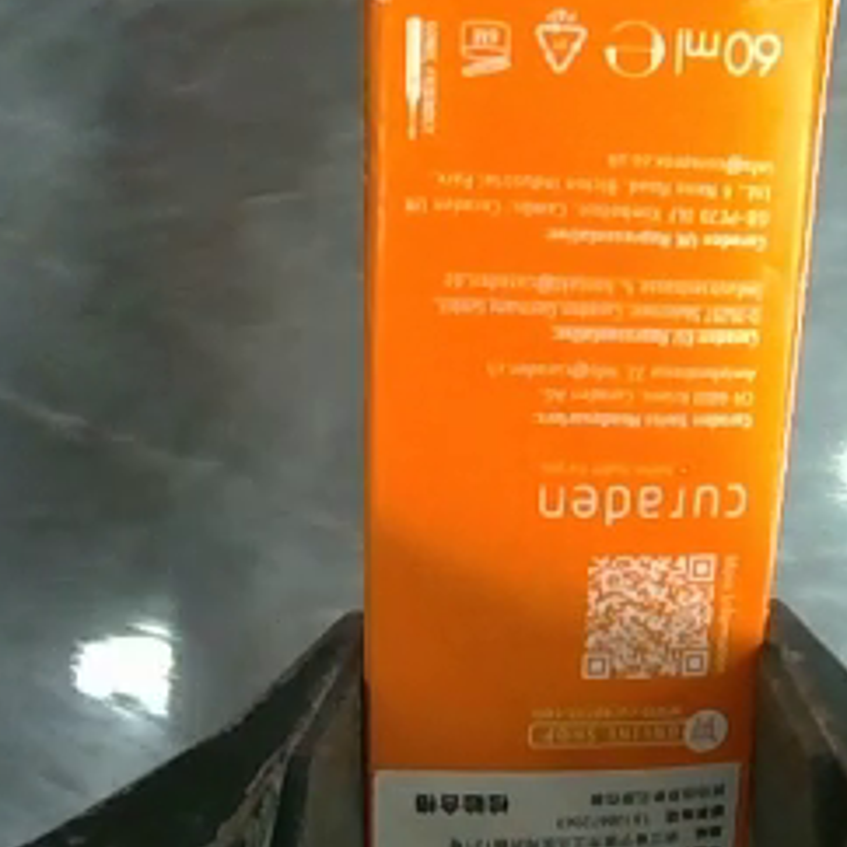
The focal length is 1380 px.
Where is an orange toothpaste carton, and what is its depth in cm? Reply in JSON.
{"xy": [586, 131], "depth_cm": 10.7}
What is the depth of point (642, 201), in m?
0.109
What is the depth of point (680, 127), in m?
0.108
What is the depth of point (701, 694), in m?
0.121
